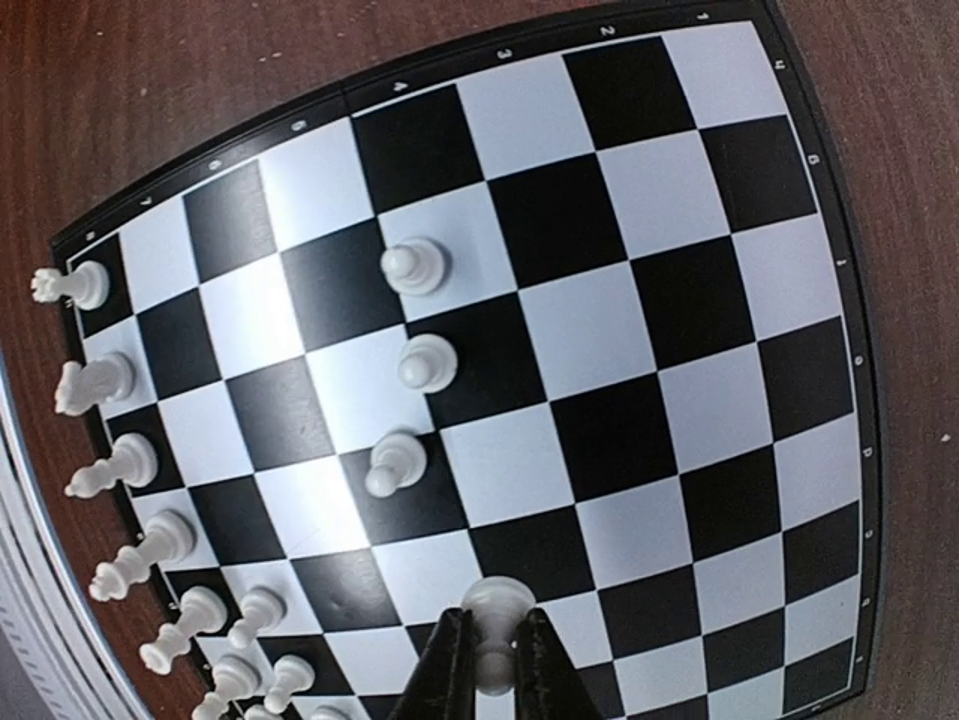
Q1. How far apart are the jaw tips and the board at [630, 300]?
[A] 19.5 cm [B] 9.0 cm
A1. [B] 9.0 cm

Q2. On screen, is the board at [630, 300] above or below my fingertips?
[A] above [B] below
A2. [A] above

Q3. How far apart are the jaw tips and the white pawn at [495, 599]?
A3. 0.7 cm.

